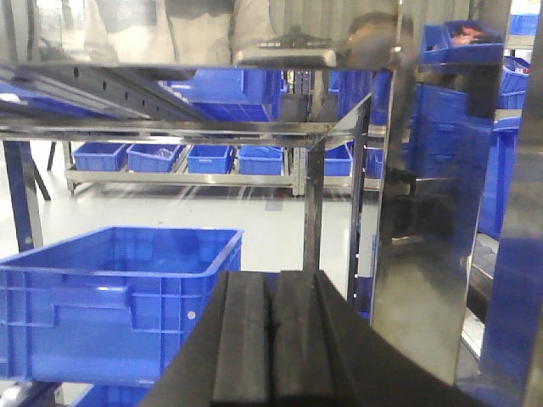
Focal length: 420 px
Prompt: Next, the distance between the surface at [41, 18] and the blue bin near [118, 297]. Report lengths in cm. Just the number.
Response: 46.8

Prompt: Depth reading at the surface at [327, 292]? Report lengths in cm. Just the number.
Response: 9.9

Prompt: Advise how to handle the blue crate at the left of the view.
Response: Grip it firmly by its rim and keep it level while lifting.

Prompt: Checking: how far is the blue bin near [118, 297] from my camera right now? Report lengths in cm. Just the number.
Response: 56.8

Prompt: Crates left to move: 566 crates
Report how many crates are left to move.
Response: There are 566 crates left to move.

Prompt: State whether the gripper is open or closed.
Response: The gripper looks closed, with its dark fingers close together.

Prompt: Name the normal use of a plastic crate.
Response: Storing and carrying items

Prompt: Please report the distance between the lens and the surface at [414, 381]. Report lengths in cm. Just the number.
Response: 6.9

